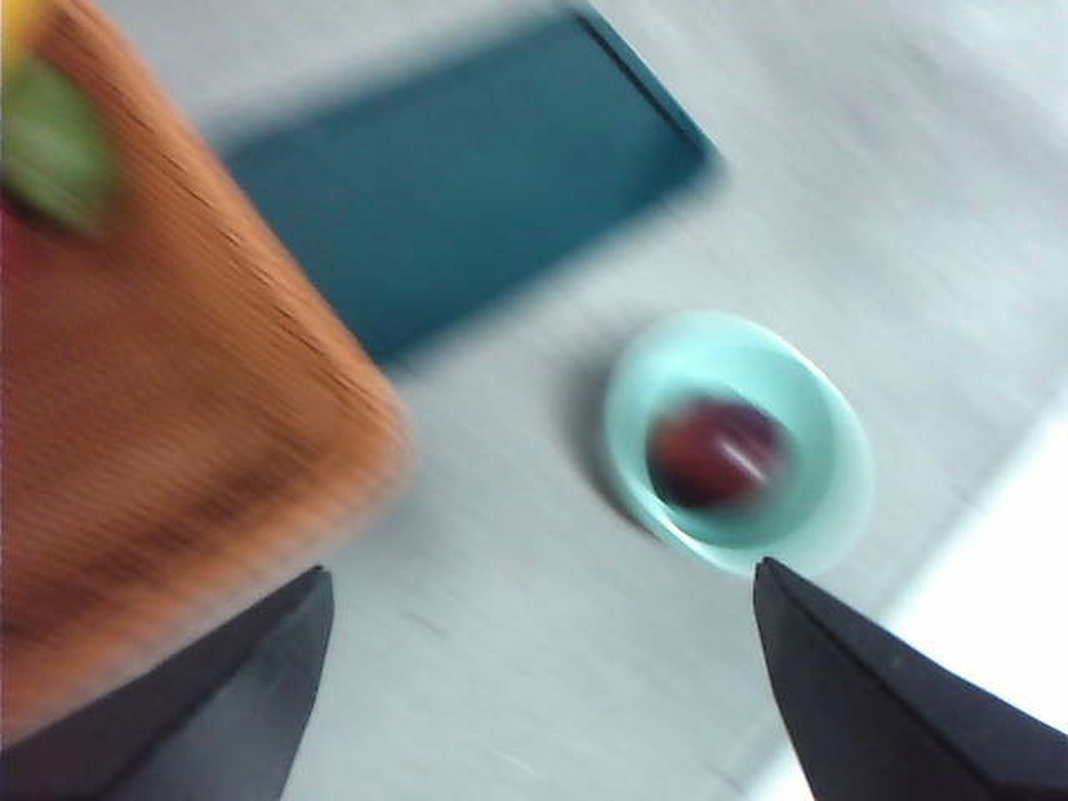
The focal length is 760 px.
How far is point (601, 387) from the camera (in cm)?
40.3
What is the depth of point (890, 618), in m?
0.404
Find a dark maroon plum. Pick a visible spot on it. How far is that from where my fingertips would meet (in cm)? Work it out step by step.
Where the fingertips would meet: at (552, 583), depth ≈ 12.3 cm
Dark maroon plum: at (713, 454), depth ≈ 34.8 cm
Forward = object depth - fingertip depth = 34.8 - 12.3 = 22.5 cm
Right of the fingertips ≈ 7.6 cm
Down from the fingertips ≈ -0.5 cm
Distance = √(forward² + right² + down²) = √(22.5² + 7.6² + (-0.5)²) = 23.8 cm
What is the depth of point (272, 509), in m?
0.273
